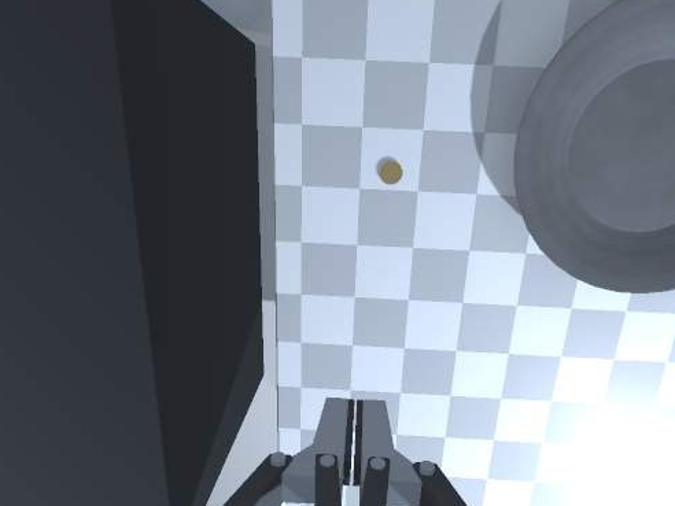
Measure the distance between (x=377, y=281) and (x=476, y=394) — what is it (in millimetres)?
162

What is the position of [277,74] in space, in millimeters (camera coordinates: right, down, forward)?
(-50, -149, 364)

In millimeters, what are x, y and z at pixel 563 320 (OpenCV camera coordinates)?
(221, 66, 402)

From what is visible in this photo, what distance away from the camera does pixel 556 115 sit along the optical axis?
0.344m

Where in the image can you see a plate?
(663, 136)

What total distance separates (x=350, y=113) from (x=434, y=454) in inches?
14.41

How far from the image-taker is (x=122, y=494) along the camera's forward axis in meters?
0.497

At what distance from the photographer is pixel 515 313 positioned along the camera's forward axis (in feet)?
1.326

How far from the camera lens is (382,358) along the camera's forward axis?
427mm

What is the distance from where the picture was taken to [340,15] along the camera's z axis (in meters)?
0.349

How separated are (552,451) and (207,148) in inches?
25.90

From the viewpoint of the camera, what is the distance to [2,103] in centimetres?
32.4

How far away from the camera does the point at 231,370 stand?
89.8cm

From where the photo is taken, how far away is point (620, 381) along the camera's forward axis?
415 mm

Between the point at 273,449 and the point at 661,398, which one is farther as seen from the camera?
the point at 273,449

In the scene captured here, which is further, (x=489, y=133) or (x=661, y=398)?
(x=661, y=398)

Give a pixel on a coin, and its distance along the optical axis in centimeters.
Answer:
(391,173), 37.6 centimeters

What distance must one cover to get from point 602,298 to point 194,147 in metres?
0.585
